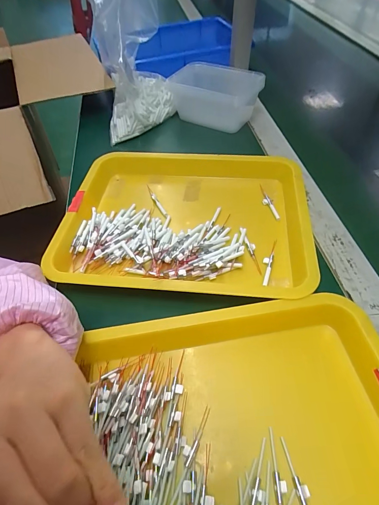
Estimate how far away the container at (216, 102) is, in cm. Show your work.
Opposite edges: (167, 82), (265, 82)
True span ≈ 20.5 cm
Span in pixels = 265 - 167 = 98 px
Focal length ≈ 300 px
Depth = focal length × true span / span in pixels = 300 × 20.5 / 98 = 62.8 cm
